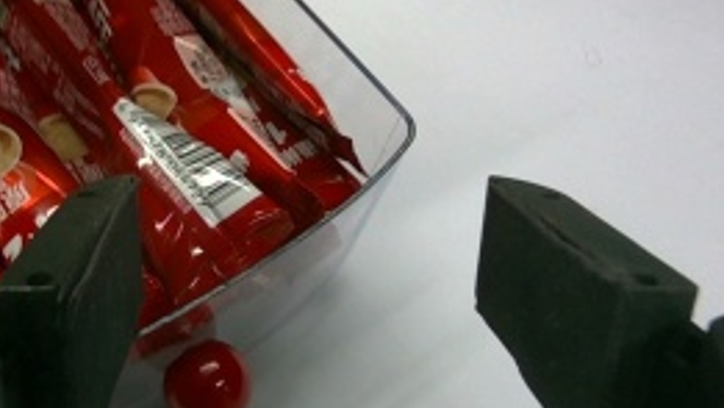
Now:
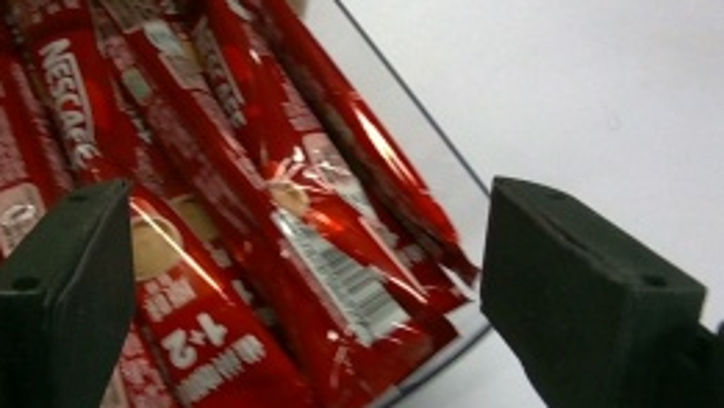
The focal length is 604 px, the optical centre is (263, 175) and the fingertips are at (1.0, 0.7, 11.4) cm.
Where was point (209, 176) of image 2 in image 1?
[63, 85]
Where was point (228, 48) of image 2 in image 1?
out of view
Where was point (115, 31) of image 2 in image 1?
out of view
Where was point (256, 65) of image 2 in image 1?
out of view
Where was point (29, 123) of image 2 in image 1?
out of view
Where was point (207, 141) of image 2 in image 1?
[60, 51]
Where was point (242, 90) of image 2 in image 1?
[107, 1]
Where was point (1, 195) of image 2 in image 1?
out of view
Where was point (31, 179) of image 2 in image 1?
out of view
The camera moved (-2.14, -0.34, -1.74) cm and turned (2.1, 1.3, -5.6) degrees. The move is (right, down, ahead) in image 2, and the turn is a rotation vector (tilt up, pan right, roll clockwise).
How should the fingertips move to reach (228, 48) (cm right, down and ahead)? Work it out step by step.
Same point in image 1: out of view, so can't triangulate
Estimated depth ~ 16.9 cm
Right of the camera = (x - centre x) * depth / focal length = (228 - 263) * 16.9 / 604 = -1.0 cm
Down from the camera = (y - centre y) * depth / focal length = (48 - 175) * 16.9 / 604 = -3.6 cm
From the fingertips = (right, down, depth) - fingertips = (-1.0, -3.6, 16.9) - (1.0, 0.7, 11.4) = (-2.0, -4.3, 5.5) cm
If I closed now, would that point be between the fingertips? no
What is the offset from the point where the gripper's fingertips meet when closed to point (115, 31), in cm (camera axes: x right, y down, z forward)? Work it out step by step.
Same point in image 1: out of view, so can't triangulate
Estimated depth ~ 17.1 cm
Right of the camera = (x - centre x) * depth / focal length = (115 - 263) * 17.1 / 604 = -4.2 cm
Down from the camera = (y - centre y) * depth / focal length = (31 - 175) * 17.1 / 604 = -4.1 cm
From the fingertips = (right, down, depth) - fingertips = (-4.2, -4.1, 17.1) - (1.0, 0.7, 11.4) = (-5.2, -4.8, 5.7) cm
If I closed now, would that point be between the fingertips? no
